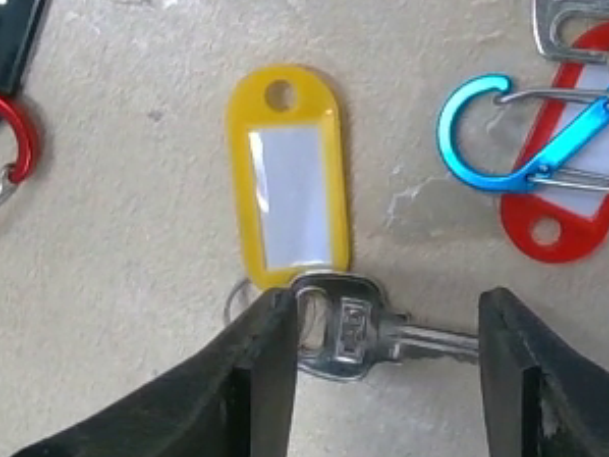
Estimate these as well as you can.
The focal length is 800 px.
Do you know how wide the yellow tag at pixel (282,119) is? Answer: That'd be about 22 millimeters.
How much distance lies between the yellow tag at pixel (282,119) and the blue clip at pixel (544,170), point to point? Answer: Around 52 millimeters, point to point.
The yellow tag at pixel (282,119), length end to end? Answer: Somewhere around 43 millimeters.
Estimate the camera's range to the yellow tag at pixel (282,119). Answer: Approximately 157 millimeters.
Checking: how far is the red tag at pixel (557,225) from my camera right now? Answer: Roughly 160 millimeters.
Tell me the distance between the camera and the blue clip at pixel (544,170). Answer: It's roughly 152 millimeters from the lens.
